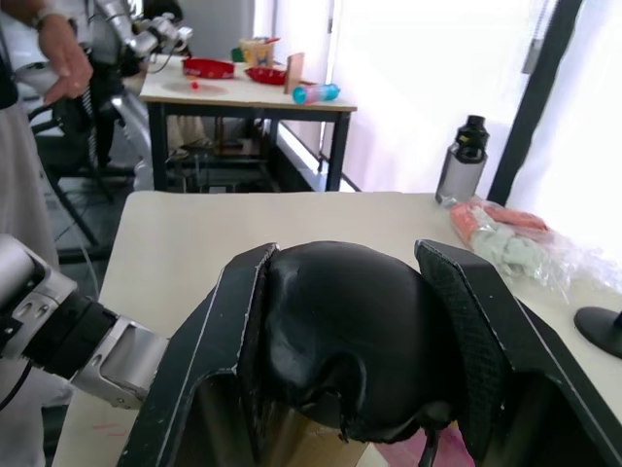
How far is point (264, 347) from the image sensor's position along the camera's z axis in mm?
71

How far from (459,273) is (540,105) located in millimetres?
982

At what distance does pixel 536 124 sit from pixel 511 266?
452mm

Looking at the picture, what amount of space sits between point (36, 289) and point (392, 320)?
29.5 cm

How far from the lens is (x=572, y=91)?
815 mm

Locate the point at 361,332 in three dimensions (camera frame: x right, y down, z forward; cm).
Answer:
(0.9, 1.7, 6.6)

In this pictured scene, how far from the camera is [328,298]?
0.233 feet

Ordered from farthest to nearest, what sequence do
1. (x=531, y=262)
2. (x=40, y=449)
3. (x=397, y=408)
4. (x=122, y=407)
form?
(x=40, y=449)
(x=531, y=262)
(x=122, y=407)
(x=397, y=408)

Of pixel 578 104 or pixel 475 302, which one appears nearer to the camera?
pixel 475 302

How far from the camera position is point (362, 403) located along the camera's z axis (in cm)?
6.1

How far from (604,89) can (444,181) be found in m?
0.35

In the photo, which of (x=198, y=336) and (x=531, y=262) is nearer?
(x=198, y=336)

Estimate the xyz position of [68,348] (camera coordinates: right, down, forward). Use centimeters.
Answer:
(-17.4, 8.4, 27.2)

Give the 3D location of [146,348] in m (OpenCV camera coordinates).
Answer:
(-0.129, 0.092, 0.298)

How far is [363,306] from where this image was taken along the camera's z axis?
0.07 m

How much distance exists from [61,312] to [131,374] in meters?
0.07

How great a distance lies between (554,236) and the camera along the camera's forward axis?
2.113 feet

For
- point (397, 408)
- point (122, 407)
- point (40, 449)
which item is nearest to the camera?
point (397, 408)

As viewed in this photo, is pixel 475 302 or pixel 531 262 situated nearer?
pixel 475 302

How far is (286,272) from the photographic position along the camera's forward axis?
78 millimetres

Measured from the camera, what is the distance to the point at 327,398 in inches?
2.51

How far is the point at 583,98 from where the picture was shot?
2.602 feet
